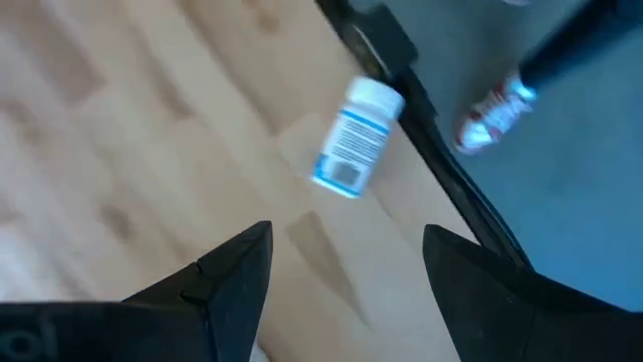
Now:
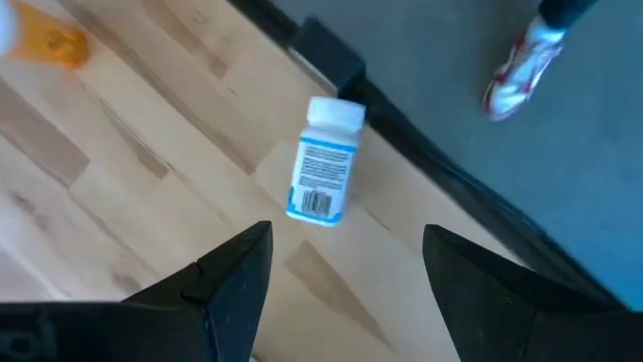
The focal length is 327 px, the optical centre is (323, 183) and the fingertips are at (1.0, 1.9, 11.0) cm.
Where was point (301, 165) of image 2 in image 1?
[338, 136]
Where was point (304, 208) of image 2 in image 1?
[333, 177]
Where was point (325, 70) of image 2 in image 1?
[382, 54]
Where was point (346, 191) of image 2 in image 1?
[372, 169]
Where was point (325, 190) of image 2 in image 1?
[356, 164]
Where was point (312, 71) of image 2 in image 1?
[369, 52]
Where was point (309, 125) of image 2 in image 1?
[351, 102]
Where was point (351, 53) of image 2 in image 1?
[410, 43]
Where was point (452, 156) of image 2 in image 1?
[461, 162]
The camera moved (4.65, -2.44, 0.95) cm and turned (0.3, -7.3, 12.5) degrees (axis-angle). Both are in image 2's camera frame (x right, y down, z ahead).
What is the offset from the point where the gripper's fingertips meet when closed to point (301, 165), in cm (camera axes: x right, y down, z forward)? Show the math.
Match in image 1: (338, 136)
Lens distortion: small
Without the rotation = (338, 136) rotated by (-0.3, 7.3, -12.5) degrees = (369, 130)
Shift in x = 369 - 301 = 68 px
Pixels from centre = 369 - 323 = 46 px
Depth = (focal length * move right - pixels from centre * move ahead) / shift = (327 * 4.65 - 46 * 0.95) / 68 = (1520.55 - 43.7) / 68 = 1476.85 / 68 = 21.7 cm
Right of the camera = (x - centre x) * depth / focal length = (301 - 323) * 21.7 / 327 = -1.5 cm
Down from the camera = (y - centre y) * depth / focal length = (165 - 183) * 21.7 / 327 = -1.2 cm
Offset = (right, down, depth) - fingertips = (-1.5, -1.2, 21.7) - (1.0, 1.9, 11.0) = (-2.5, -3.1, 10.7) cm
If I closed now, would that point be between the fingertips? no
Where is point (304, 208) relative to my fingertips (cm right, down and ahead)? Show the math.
Match in image 1: (333, 177)
Lens distortion: small
Without the rotation = (333, 177) rotated by (-0.3, 7.3, -12.5) degrees = (373, 172)
Shift in x = 373 - 304 = 69 px
Pixels from centre = 373 - 323 = 50 px
Depth = (focal length * move right - pixels from centre * move ahead) / shift = (327 * 4.65 - 50 * 0.95) / 69 = (1520.55 - 47.5) / 69 = 1473.05 / 69 = 21.3 cm
Right of the camera = (x - centre x) * depth / focal length = (304 - 323) * 21.3 / 327 = -1.2 cm
Down from the camera = (y - centre y) * depth / focal length = (208 - 183) * 21.3 / 327 = 1.6 cm
Offset = (right, down, depth) - fingertips = (-1.2, 1.6, 21.3) - (1.0, 1.9, 11.0) = (-2.2, -0.3, 10.3) cm
If I closed now, would that point be between the fingertips? no
